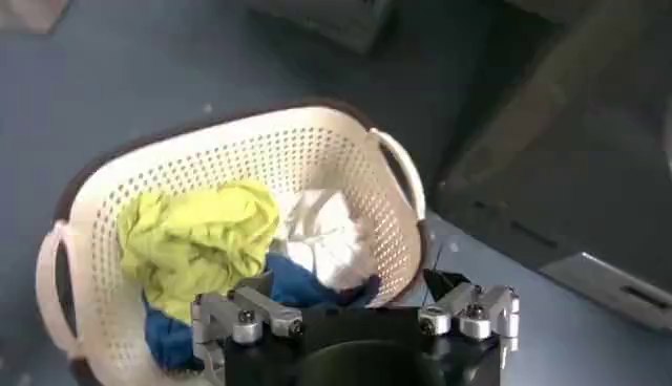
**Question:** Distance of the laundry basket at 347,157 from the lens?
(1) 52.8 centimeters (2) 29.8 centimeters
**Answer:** 1

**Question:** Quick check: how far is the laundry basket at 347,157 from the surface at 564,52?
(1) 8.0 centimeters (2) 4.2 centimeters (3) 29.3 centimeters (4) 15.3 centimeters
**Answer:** 3

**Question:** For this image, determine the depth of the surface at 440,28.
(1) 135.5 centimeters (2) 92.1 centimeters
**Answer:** 2

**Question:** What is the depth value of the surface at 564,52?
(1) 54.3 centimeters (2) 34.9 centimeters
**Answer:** 2

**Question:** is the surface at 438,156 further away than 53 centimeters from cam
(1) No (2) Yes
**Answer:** 2

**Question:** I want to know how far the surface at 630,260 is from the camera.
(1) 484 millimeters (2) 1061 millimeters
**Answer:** 1

